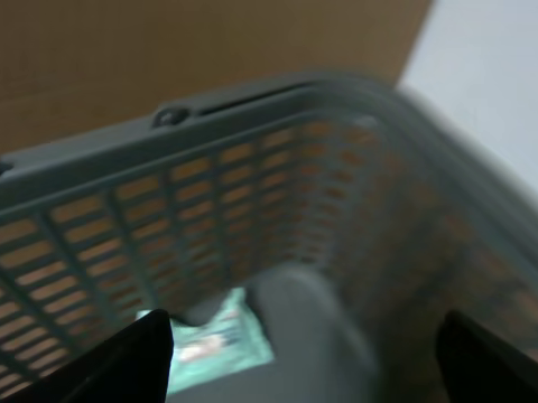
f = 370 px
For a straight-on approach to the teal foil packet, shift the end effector 0.079 m to the left and 0.210 m down.
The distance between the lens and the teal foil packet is 0.352 m.
